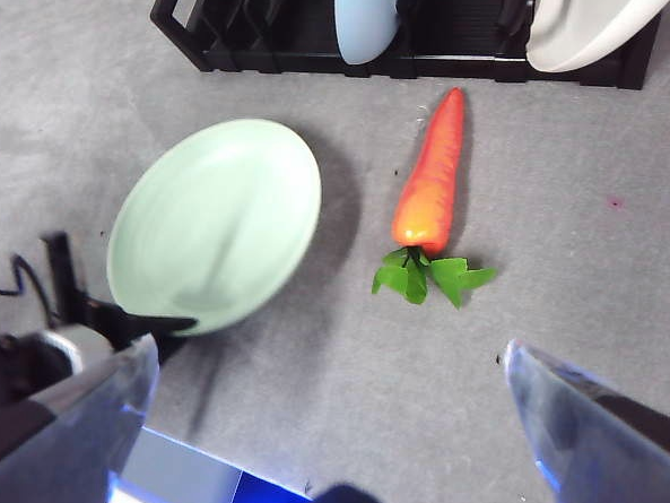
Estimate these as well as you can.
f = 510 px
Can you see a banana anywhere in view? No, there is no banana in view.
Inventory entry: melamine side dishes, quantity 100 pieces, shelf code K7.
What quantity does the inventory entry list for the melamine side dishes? The entry lists 100 pieces.
the depth at the plate at pixel 219,217? Reply in plain English. The depth of the plate at pixel 219,217 is 0.448 m.
Pixel 523,129 is how far from the camera? Reply in plain English. Measured from the camera, pixel 523,129 is 0.385 m away.
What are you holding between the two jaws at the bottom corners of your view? Nothing, they're open and empty.
please estimate depth for pixel 179,400
Reply in plain English. The distance between the lens and pixel 179,400 is 0.420 m.
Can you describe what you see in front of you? A toy-like orange carrot with green leaves lies on a grey surface, and to its left a black gripper-like device is at the edge of a pale green plate. Along the top is a black rack holding a light blue dish and a whitish one.
Based on this photo, what's the distance between the plate at pixel 219,217 and pixel 426,356? Reply in plain English. The segment joining the plate at pixel 219,217 and pixel 426,356 has a length of 0.215 m.
